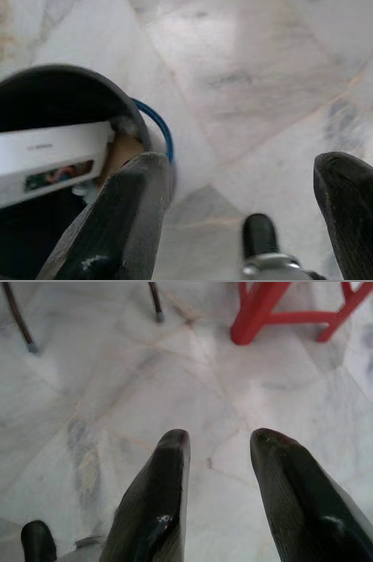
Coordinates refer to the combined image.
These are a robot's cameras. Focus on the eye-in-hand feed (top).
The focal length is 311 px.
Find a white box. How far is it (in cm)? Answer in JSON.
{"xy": [39, 160], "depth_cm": 49.0}
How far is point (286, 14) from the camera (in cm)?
69.9
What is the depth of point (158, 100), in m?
0.699
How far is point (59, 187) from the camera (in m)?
0.545
